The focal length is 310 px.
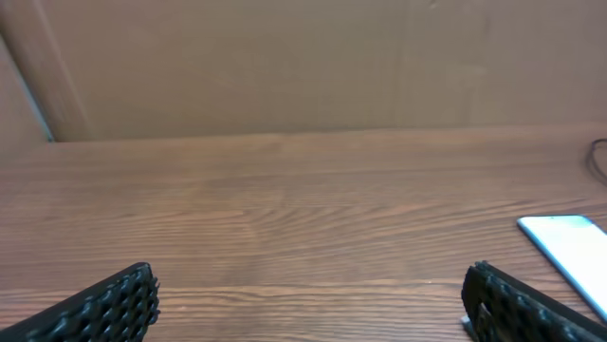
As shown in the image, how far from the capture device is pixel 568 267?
0.952 feet

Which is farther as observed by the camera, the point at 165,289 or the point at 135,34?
the point at 135,34

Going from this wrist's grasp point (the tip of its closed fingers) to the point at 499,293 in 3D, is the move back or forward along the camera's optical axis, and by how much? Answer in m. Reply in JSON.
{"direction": "back", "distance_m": 0.020}

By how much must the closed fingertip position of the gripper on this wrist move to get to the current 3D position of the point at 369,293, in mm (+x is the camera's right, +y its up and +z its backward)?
(61, -79, -190)

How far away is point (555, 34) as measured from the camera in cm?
52.6

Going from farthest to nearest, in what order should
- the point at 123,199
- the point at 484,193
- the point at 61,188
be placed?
the point at 61,188 → the point at 123,199 → the point at 484,193

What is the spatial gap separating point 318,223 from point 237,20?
378mm

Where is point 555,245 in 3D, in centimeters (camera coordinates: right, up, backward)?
(25.8, -7.6, -31.3)

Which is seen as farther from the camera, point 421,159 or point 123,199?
point 421,159

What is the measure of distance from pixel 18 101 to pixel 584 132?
1.077 metres

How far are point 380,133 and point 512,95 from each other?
25.9cm

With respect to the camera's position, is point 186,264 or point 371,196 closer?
point 186,264

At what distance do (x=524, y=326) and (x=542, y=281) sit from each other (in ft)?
0.947

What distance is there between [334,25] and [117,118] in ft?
1.533

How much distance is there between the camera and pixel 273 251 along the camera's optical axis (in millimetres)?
337

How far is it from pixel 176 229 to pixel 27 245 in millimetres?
176

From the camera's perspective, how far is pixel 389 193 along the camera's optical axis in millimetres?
421

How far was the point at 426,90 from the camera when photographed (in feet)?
1.893

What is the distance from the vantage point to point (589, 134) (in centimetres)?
54.7

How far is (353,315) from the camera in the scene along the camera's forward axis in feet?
0.873

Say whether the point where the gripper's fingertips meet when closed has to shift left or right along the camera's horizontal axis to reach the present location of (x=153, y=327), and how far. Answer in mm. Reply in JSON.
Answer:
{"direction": "left", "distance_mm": 131}

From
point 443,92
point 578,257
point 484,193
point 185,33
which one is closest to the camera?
point 578,257

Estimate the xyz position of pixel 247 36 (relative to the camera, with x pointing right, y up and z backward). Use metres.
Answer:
(-0.100, 0.236, -0.537)

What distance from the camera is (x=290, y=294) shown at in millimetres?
289

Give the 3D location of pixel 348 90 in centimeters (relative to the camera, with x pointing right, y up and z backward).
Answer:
(8.3, 15.2, -58.0)

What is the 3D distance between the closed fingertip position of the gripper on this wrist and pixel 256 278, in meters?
0.228

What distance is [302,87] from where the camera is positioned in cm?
58.1
